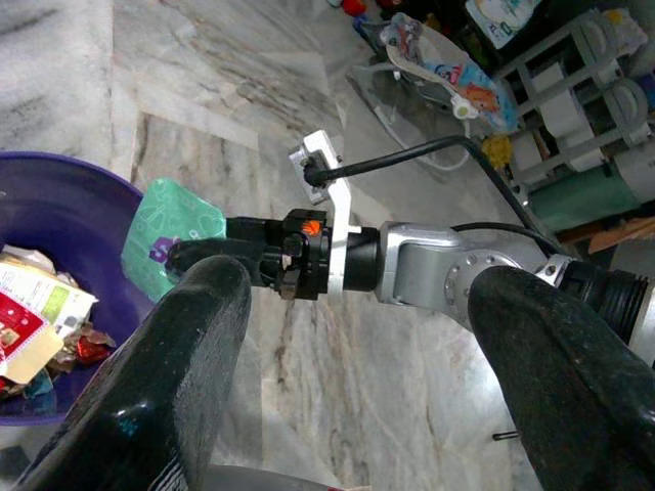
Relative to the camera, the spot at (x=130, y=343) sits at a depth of 64 mm.
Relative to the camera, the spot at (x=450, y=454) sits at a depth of 1248 mm.
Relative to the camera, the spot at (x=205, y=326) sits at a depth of 67 mm.
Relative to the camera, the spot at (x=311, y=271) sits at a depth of 290 mm.
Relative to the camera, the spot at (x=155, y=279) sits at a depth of 298 mm.
